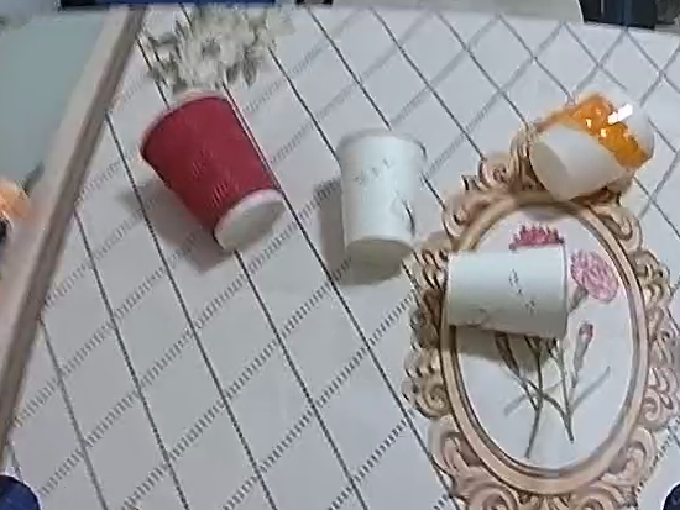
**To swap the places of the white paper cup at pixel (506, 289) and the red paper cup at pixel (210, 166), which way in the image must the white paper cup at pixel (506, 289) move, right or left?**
Left.

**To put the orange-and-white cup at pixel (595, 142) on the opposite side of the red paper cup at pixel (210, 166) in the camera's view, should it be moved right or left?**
Left.

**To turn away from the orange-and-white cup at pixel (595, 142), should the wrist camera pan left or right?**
Left.

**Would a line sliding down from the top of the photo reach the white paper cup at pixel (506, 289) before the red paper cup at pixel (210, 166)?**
No.

